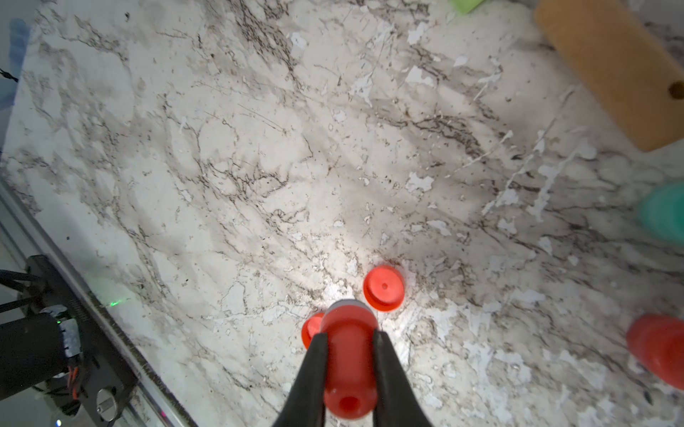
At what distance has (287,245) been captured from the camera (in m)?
0.180

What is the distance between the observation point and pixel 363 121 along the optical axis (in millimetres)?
157

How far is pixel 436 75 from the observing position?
14.2 centimetres

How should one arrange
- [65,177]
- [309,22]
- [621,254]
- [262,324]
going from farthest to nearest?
[65,177], [262,324], [309,22], [621,254]

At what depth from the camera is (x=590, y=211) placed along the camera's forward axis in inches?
4.77

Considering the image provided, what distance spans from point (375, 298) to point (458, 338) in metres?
0.053

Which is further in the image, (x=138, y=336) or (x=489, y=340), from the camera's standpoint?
(x=138, y=336)

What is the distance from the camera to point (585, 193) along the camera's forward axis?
0.122 meters

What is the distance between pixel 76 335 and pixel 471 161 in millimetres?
392

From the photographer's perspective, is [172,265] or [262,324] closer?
[262,324]

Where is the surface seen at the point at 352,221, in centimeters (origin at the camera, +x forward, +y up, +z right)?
(16.2, -0.6, 0.6)

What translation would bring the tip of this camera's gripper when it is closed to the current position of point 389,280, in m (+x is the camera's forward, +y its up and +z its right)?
(0.058, 0.010, 0.028)

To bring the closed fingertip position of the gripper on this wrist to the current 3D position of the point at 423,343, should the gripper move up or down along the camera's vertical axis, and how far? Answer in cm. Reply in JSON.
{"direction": "down", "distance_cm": 2.6}

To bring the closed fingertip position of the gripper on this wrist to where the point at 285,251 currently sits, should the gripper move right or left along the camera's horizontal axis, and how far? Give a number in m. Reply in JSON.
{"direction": "left", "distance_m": 0.044}

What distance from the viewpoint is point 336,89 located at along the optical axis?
0.533 ft

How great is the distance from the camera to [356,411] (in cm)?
7.2

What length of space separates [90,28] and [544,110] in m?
0.403

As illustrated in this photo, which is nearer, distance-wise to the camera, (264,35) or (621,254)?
(621,254)

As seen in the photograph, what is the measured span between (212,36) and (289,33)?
0.073 m

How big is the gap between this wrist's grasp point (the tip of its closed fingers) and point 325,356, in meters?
0.016

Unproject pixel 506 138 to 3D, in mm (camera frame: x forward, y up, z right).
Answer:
(132, 38, 90)

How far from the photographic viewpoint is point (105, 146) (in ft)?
0.802

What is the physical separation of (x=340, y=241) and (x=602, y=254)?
0.140 meters

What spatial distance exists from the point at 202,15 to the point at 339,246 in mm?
210

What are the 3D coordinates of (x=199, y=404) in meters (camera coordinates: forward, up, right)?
(0.216, -0.162, -0.131)

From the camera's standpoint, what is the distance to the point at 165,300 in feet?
0.739

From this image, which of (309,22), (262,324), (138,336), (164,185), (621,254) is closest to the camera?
(621,254)
